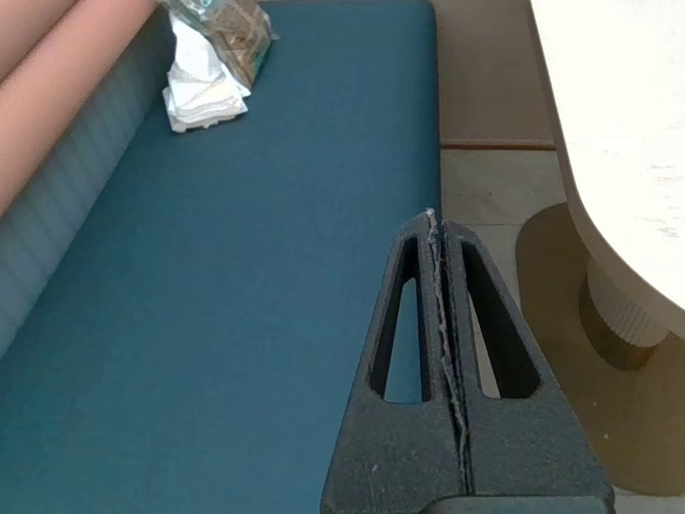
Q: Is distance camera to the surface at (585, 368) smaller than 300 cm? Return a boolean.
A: True
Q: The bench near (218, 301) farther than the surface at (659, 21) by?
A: 22.2 cm.
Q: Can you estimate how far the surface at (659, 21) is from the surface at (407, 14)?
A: 82.8 cm.
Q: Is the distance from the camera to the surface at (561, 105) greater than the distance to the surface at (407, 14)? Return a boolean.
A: False
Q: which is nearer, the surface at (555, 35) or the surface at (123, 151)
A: The surface at (555, 35).
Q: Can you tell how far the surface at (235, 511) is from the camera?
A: 55.4 cm.
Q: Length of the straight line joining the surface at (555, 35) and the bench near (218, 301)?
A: 50.5 cm.
